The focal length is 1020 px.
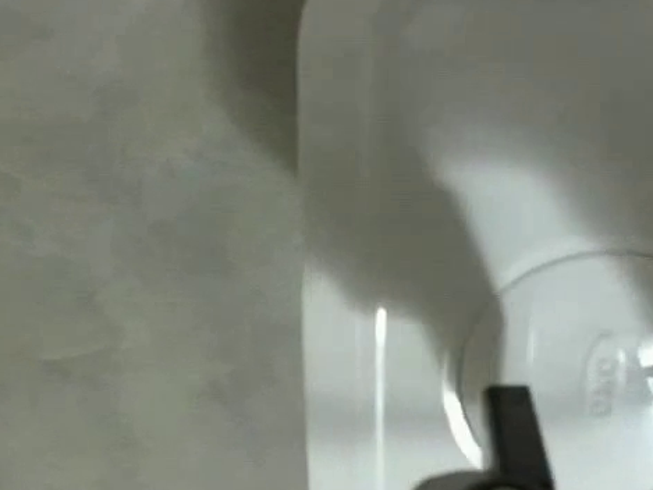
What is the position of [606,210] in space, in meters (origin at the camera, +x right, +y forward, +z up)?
(0.046, 0.166, 0.006)

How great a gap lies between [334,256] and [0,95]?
21.8 centimetres

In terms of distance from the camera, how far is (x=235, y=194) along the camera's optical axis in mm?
357

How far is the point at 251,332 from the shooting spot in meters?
0.38

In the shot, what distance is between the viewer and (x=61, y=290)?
0.38 meters

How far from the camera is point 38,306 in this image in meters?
0.39

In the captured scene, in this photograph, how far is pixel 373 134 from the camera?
0.549ft

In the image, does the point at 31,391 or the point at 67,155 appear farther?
the point at 31,391

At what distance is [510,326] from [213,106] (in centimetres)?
19.2

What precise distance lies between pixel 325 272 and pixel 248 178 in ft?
0.59

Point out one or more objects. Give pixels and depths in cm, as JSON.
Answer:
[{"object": "round knob", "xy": [604, 369], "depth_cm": 17.6}]

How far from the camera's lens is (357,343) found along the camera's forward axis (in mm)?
181

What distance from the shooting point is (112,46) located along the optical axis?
1.132ft

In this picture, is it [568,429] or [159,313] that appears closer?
[568,429]

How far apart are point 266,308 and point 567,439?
201 millimetres

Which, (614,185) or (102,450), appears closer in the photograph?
(614,185)

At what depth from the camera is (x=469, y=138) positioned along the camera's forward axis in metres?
0.17

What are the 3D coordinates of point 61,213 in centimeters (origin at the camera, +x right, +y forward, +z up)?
(-9.1, 37.2, 1.0)
